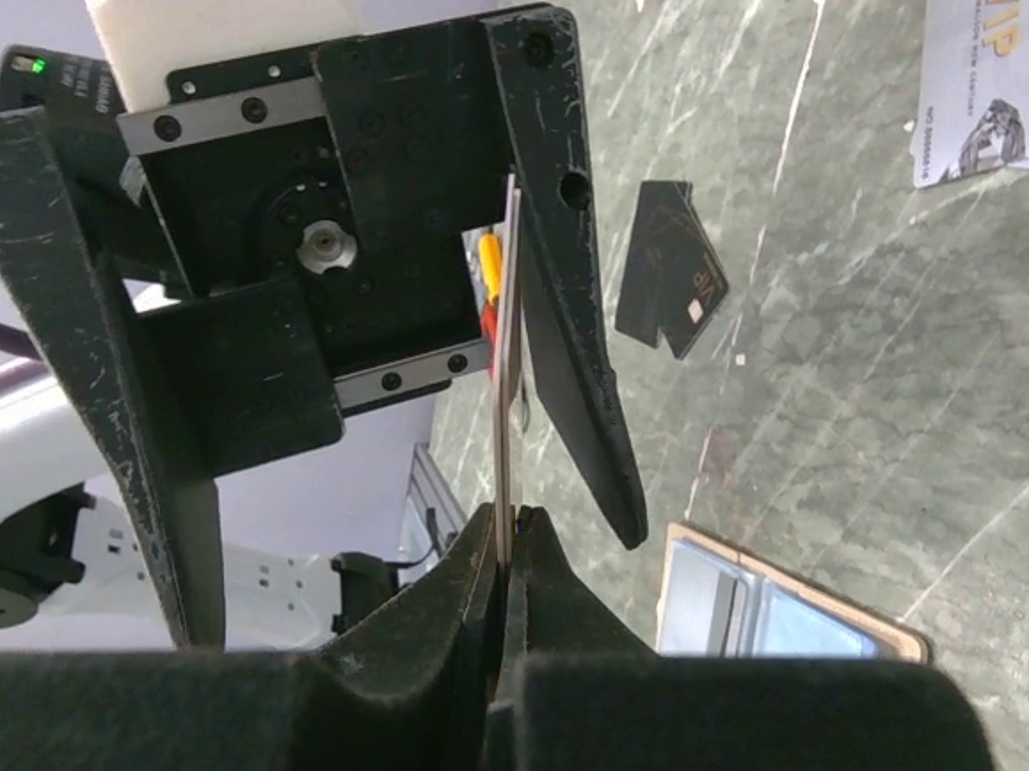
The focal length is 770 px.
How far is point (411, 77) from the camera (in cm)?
17.7
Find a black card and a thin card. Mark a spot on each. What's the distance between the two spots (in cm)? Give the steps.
Black card: at (672, 288), depth ≈ 41.9 cm
Thin card: at (997, 45), depth ≈ 24.6 cm
Difference in the image plane ≈ 9.1 cm
Depth difference = 41.9 - 24.6 = 17.3 cm
Straight-line distance = √(difference in the image plane² + depth difference²) = √(9.1² + 17.3²) = 19.5 cm
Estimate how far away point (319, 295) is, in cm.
20.8
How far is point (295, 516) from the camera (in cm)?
90.4
